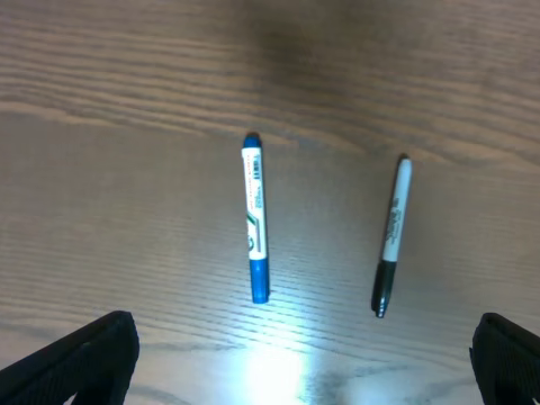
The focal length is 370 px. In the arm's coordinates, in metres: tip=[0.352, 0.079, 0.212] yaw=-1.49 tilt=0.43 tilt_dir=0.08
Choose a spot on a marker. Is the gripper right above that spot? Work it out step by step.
Marker: pixel (403, 180)
Going straight down, the gripper lands at: (300, 236)
Offset right in the picture ≈ 0.085 m
Offset up in the picture ≈ 0.048 m
Picture right, in the arm's axes = (cos(yaw), sin(yaw)) = (cos(-1.49), sin(-1.49)) = (0.081, -0.997)
Picture up, in the arm's axes = (-sin(yaw), cos(yaw)) = (0.997, 0.081)
Move = offset right * picture right + offset up * picture up = 0.085 * (0.081, -0.997) + 0.048 * (0.997, 0.081) = (0.055, -0.081) m
Target = tip + move = (0.352, 0.079) + (0.055, -0.081) = (0.407, -0.002) m
Length of the move = sqrt(0.055^2 + (-0.081)^2) = 0.098 m
Lined up (within 0.02 m)? 0.098 >= 0.02, so no
